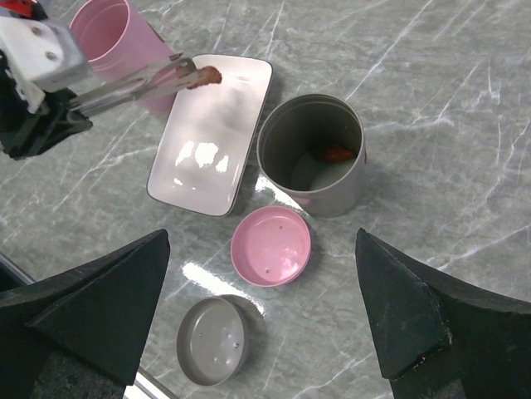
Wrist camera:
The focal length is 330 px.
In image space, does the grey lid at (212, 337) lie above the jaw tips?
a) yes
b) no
b
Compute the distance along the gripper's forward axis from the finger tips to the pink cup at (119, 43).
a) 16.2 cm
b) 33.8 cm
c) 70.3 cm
b
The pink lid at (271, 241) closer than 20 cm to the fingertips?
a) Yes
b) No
b
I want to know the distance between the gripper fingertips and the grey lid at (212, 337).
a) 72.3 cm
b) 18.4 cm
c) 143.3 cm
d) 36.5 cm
d
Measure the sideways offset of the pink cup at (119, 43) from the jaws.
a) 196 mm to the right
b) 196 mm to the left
b
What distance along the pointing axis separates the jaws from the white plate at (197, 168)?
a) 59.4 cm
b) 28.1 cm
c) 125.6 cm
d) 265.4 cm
b
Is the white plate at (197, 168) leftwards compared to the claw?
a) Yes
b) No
a
